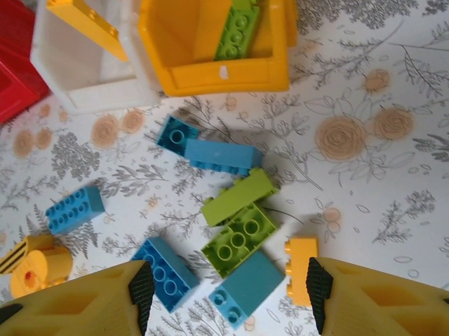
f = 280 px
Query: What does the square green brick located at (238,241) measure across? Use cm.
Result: roughly 3.2 cm
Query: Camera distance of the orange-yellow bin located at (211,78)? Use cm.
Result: Around 24.1 cm.
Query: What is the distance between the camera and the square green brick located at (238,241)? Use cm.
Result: Roughly 23.4 cm.
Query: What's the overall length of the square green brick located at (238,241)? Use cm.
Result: Estimated 6.2 cm.
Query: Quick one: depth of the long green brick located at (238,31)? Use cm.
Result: I'd say 26.4 cm.
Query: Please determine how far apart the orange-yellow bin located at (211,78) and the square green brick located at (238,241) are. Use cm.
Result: About 14.5 cm, straight-line.
